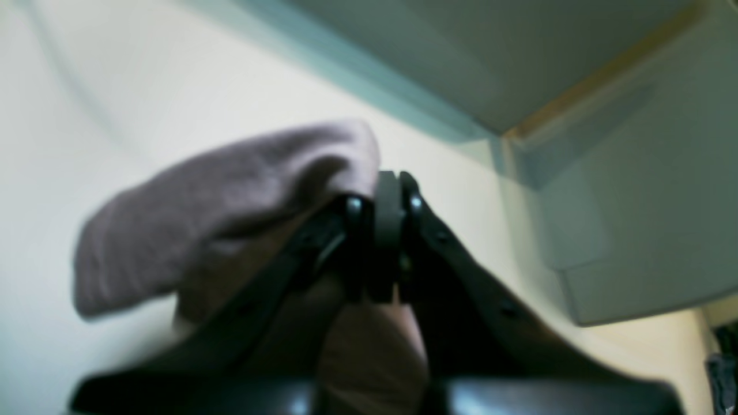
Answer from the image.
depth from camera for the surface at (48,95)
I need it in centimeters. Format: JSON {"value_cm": 25.8}
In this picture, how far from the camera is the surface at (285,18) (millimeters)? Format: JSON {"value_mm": 459}
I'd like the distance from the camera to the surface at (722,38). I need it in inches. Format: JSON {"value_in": 18.3}
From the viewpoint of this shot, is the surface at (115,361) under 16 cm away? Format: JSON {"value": false}
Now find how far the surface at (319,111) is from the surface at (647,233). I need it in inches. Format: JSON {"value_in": 21.7}
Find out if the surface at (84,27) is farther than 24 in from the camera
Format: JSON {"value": false}
